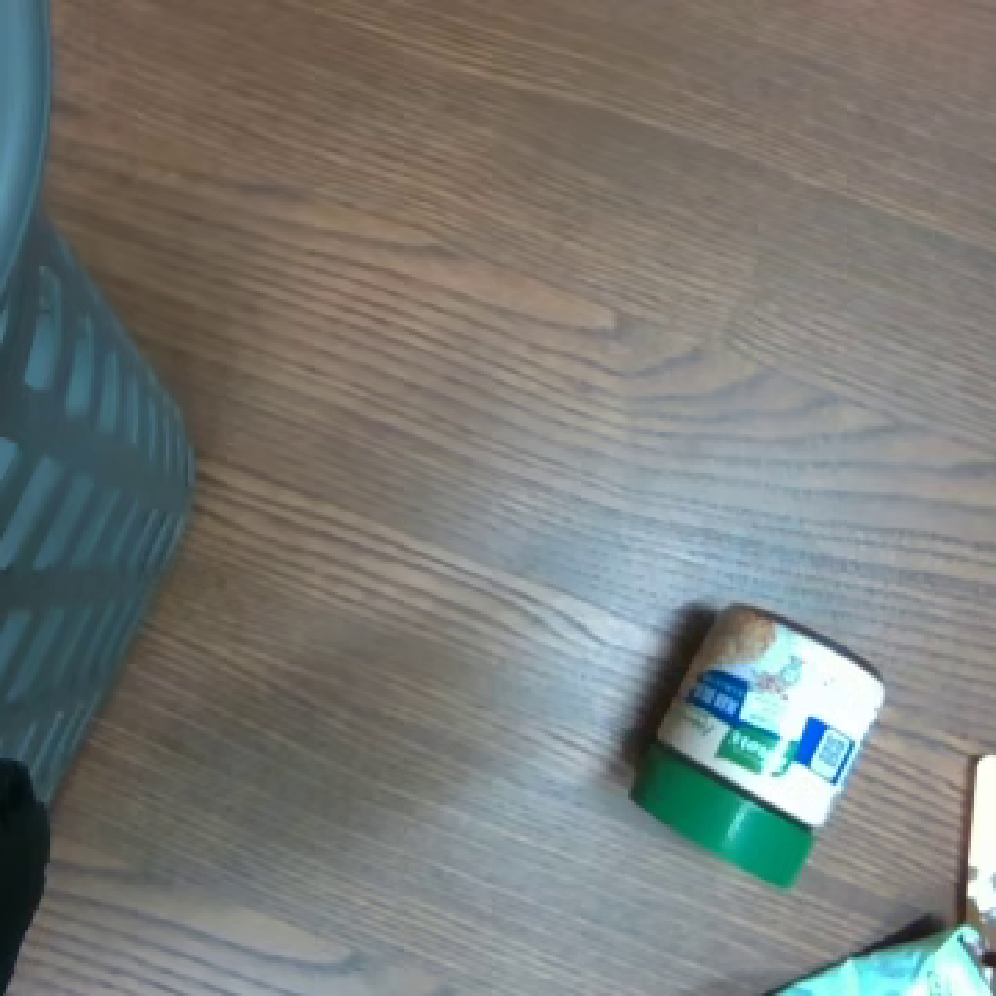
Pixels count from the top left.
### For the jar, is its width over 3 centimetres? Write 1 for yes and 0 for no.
1

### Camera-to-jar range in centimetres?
The camera is 30.7 centimetres from the jar.

